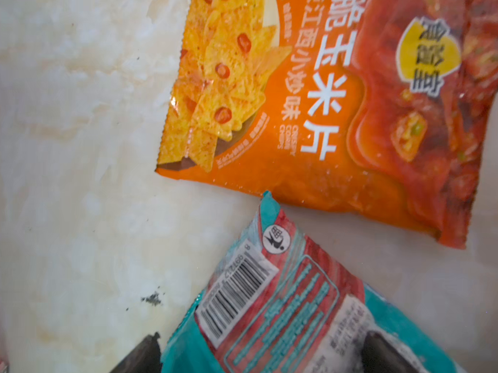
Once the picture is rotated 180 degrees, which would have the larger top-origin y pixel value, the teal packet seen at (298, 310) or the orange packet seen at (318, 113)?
the orange packet
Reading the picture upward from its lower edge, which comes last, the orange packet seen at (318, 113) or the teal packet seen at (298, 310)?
the orange packet
